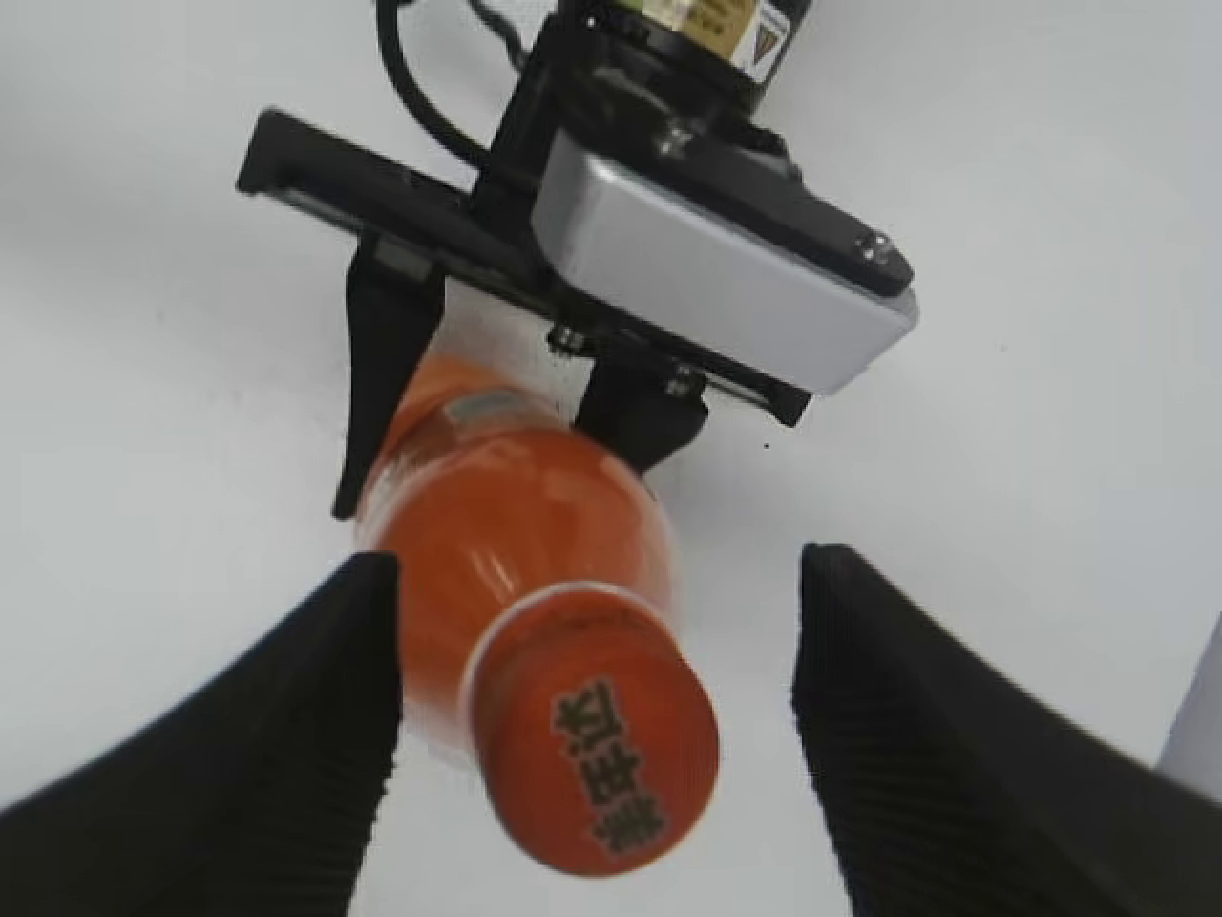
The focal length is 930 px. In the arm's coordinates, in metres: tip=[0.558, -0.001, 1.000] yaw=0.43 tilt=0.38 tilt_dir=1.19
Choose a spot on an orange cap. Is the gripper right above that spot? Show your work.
Orange cap: pixel (592, 715)
Spot straight below the gripper: (606, 620)
Gap right in the picture ≈ -0.006 m
Gap up in the picture ≈ -0.006 m
Picture right, in the arm's axes = (cos(yaw), sin(yaw)) = (cos(0.43), sin(0.43)) = (0.909, 0.417)
Picture up, in the arm's axes = (-sin(yaw), cos(yaw)) = (-0.417, 0.909)
Move = gap right × picture right + gap up × picture up = -0.006 × (0.909, 0.417) + (-0.006) × (-0.417, 0.909) = (-0.003, -0.008) m
New position = tip + move = (0.558, -0.001) + (-0.003, -0.008) = (0.555, -0.009) m
Distance to move = √((-0.003)² + (-0.008)²) = 0.009 m
Lined up (within 0.02 m)? 0.009 < 0.02, so yes
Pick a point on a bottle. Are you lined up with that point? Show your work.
Bottle: pixel (545, 667)
Spot straight below the gripper: (606, 620)
Gap right in the picture ≈ -0.011 m
Gap up in the picture ≈ 0.000 m
Picture right, in the arm's axes = (cos(yaw), sin(yaw)) = (cos(0.43), sin(0.43)) = (0.909, 0.417)
Picture up, in the arm's axes = (-sin(yaw), cos(yaw)) = (-0.417, 0.909)
Move = gap right × picture right + gap up × picture up = -0.011 × (0.909, 0.417) + 0.000 × (-0.417, 0.909) = (-0.010, -0.005) m
New position = tip + move = (0.558, -0.001) + (-0.010, -0.005) = (0.548, -0.006) m
Distance to move = √((-0.010)² + (-0.005)²) = 0.011 m
Lined up (within 0.02 m)? 0.011 < 0.02, so yes
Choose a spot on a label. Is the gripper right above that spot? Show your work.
Label: pixel (749, 33)
Spot straight below the gripper: (606, 620)
Gap right in the picture ≈ 0.060 m
Gap up in the picture ≈ 0.095 m
Picture right, in the arm's axes = (cos(yaw), sin(yaw)) = (cos(0.43), sin(0.43)) = (0.909, 0.417)
Picture up, in the arm's axes = (-sin(yaw), cos(yaw)) = (-0.417, 0.909)
Move = gap right × picture right + gap up × picture up = 0.060 × (0.909, 0.417) + 0.095 × (-0.417, 0.909) = (0.015, 0.111) m
New position = tip + move = (0.558, -0.001) + (0.015, 0.111) = (0.573, 0.110) m
Distance to move = √(0.015² + 0.111²) = 0.112 m
Lined up (within 0.02 m)? 0.112 ≥ 0.02, so no
